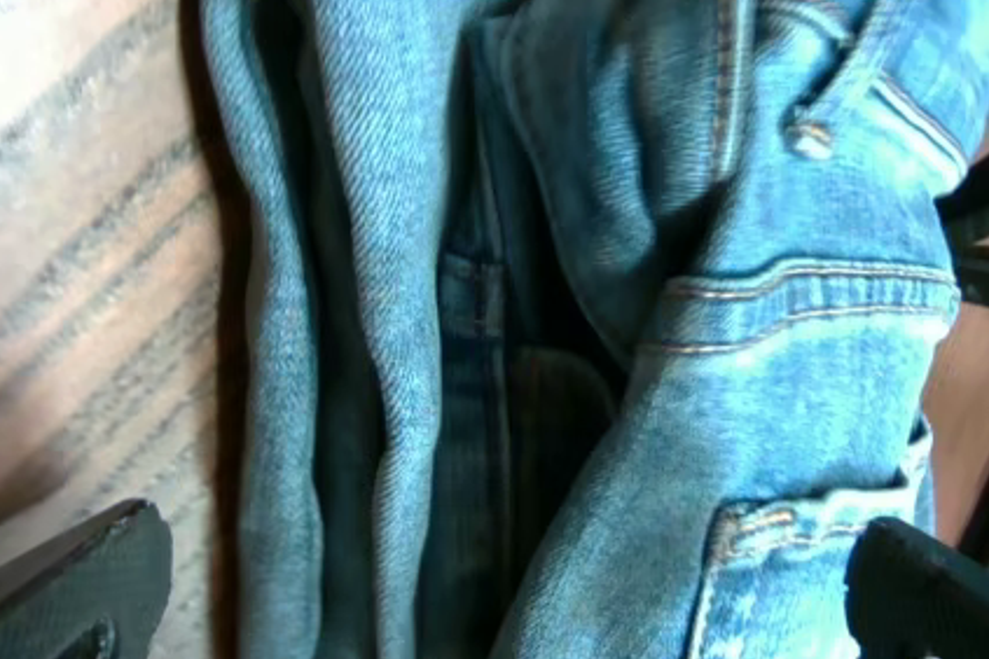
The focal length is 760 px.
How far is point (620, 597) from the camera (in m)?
0.100
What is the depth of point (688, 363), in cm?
9.7
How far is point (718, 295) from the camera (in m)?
0.097
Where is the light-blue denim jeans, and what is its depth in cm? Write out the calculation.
Pixel: (613, 78)
Edge pixels: (253, 272), (950, 272)
Apparent size = 950 − 253 = 697 px
Actual size ≈ 10.2 cm
Distance = focal length × actual size / apparent size = 760 × 10.2 / 697 = 11.1 cm
